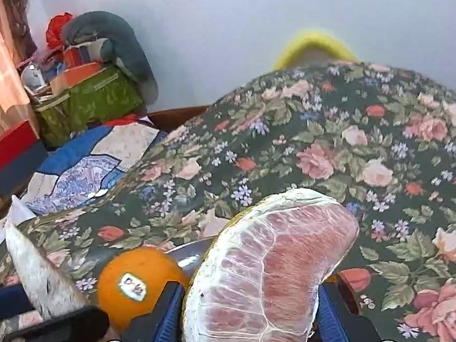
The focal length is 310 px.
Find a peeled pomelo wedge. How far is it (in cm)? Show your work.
Pixel: (250, 306)
Edges: (188, 290), (310, 330)
Apparent size = sqrt((310 - 188)^2 + (330 - 290)^2) = 128 px
Real size: about 4.8 cm
Distance from the camera = focal length * real size / apparent size = 310 * 4.8 / 128 = 11.6 cm
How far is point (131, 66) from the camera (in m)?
1.39
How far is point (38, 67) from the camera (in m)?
1.36
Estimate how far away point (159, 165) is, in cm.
47.1
